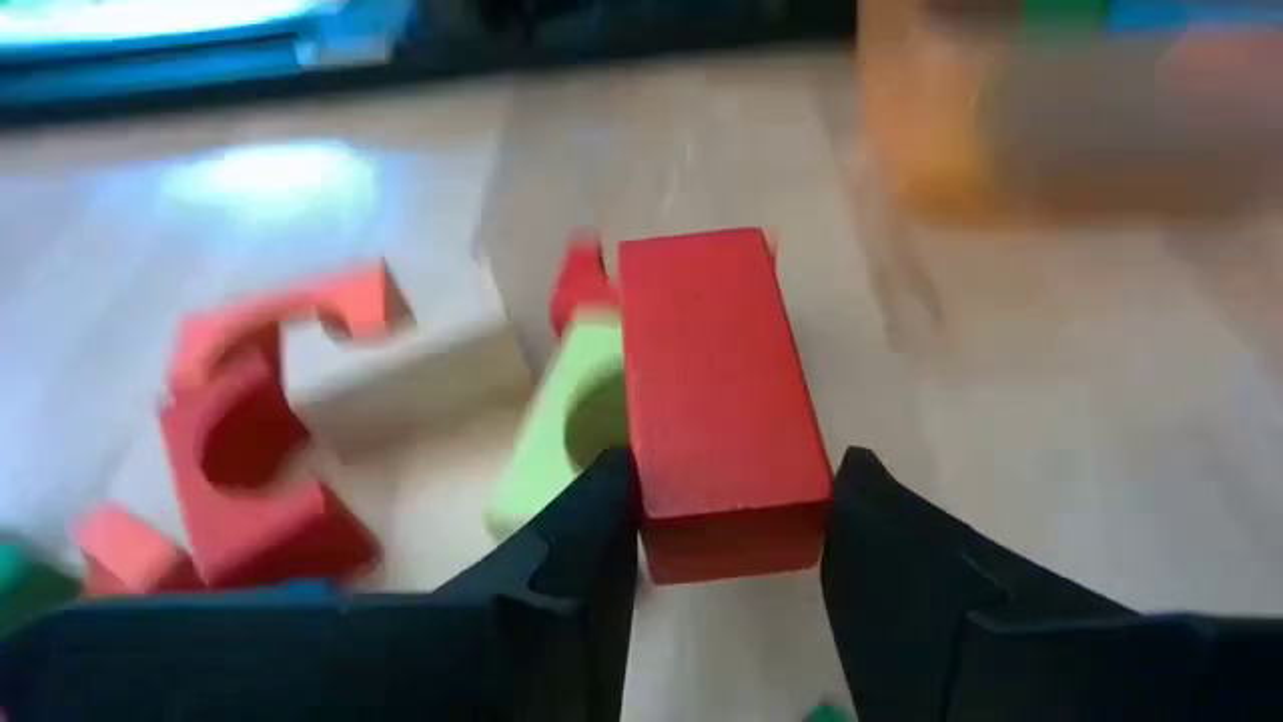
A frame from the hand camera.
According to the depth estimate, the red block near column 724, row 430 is 10.2 centimeters from the camera.
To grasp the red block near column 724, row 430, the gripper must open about 2.9 centimeters.
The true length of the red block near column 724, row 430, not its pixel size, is 6.4 centimeters.
